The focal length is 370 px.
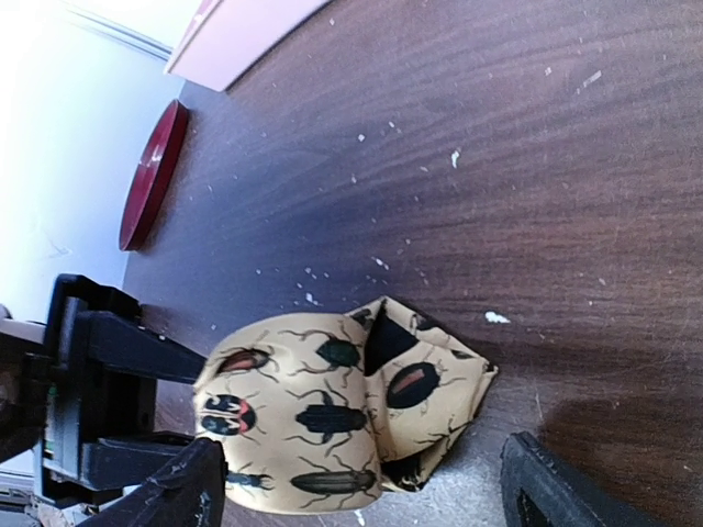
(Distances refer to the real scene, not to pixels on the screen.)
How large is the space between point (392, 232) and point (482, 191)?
0.046m

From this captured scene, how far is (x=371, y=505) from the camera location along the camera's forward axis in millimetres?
134

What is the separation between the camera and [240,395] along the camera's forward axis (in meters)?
0.110

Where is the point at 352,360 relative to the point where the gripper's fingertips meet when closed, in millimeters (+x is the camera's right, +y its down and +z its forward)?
(-3, -22, 28)

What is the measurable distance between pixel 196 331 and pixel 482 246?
258 mm

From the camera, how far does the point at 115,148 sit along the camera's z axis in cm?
67.7

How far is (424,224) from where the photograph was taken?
15.3 cm

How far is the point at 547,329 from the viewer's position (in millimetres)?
106

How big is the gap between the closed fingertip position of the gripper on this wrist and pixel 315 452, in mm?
18

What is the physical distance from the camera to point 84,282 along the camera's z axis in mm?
133

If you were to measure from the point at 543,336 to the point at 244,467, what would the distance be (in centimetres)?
10.3

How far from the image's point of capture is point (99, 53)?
2.068 ft

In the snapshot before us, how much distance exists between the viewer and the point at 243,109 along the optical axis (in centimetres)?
35.4

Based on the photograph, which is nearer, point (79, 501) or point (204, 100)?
point (79, 501)

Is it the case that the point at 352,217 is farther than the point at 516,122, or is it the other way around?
the point at 352,217

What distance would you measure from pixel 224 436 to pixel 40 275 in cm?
74.8

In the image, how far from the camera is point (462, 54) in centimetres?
15.8

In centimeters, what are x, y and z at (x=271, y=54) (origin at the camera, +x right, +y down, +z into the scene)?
(-9.0, -22.0, 34.8)

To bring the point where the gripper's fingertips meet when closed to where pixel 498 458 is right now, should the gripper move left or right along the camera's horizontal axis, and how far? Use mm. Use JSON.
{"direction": "right", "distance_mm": 45}

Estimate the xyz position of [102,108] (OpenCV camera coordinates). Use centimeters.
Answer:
(-56.5, -34.1, 64.9)

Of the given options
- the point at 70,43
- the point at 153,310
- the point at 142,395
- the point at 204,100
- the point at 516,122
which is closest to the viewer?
the point at 516,122

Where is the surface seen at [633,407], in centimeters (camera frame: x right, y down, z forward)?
(7.9, 4.2, 8.0)

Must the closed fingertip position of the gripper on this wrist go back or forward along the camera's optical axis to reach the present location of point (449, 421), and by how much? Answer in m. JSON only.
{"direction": "forward", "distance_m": 0.019}

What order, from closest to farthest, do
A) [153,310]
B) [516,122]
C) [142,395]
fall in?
1. [516,122]
2. [142,395]
3. [153,310]

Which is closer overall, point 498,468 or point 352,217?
point 498,468

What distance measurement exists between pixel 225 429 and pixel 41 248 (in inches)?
29.66

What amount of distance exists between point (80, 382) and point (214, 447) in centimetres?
7.2
